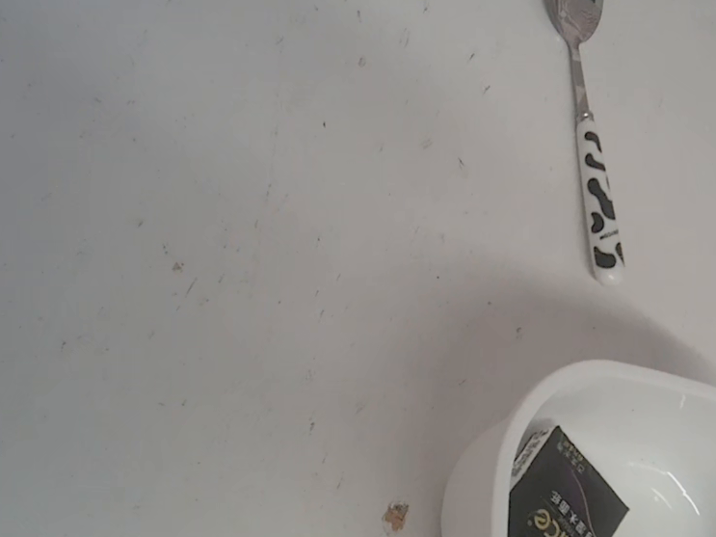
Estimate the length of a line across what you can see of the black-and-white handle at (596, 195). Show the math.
Actual size ≈ 9.0 cm
Opposite edges: (583, 114), (611, 283)
Apparent size = √((611 − 583)² + (283 − 114)²) = 171 px
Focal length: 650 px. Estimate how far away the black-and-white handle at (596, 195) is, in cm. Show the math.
Distance from the camera = focal length × actual size / apparent size = 650 × 9.0 / 171 = 34.2 cm
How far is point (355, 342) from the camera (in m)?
0.264
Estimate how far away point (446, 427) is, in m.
0.275
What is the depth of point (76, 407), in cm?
21.4
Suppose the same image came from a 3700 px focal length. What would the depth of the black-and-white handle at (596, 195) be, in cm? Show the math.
Distance from the camera = focal length × actual size / apparent size = 3700 × 9.0 / 171 = 194.7 cm
